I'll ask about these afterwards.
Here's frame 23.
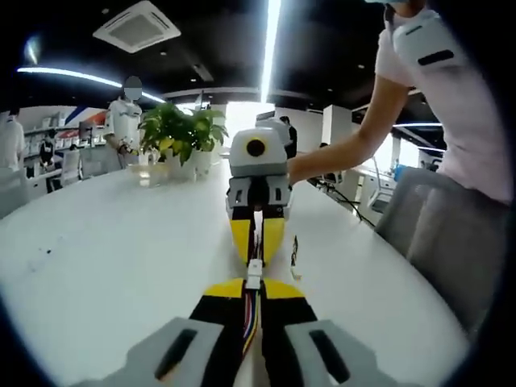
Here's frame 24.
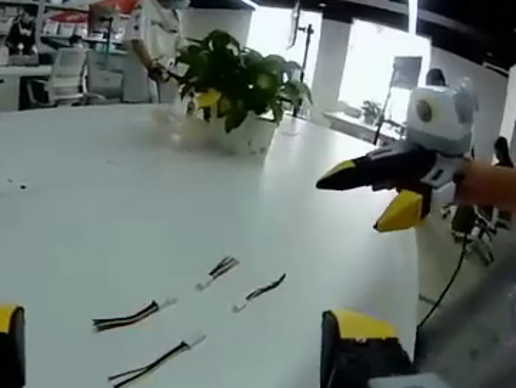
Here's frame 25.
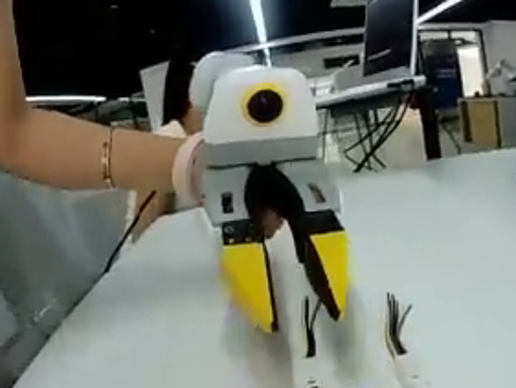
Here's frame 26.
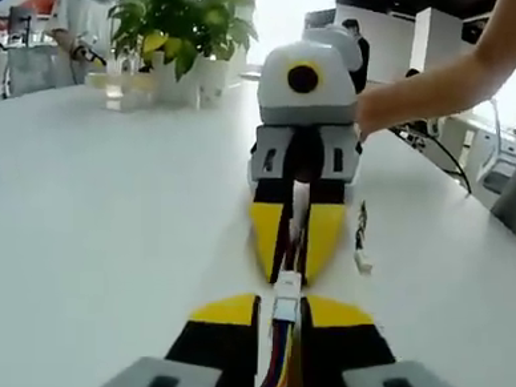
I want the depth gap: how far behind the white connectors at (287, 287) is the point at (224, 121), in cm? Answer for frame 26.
38.8

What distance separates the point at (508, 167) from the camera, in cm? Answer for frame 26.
133.1

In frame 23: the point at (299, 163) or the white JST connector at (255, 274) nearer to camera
white JST connector at (255, 274)

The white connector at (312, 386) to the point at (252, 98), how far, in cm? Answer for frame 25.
17.3

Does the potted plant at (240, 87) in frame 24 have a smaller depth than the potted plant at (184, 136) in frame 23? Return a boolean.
false

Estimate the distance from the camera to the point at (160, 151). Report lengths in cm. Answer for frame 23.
52.9

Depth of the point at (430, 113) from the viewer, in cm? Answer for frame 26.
30.0

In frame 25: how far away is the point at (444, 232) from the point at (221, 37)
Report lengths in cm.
577.6

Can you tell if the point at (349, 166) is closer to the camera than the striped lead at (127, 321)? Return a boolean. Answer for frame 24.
false

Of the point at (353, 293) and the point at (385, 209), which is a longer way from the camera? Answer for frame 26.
point at (385, 209)

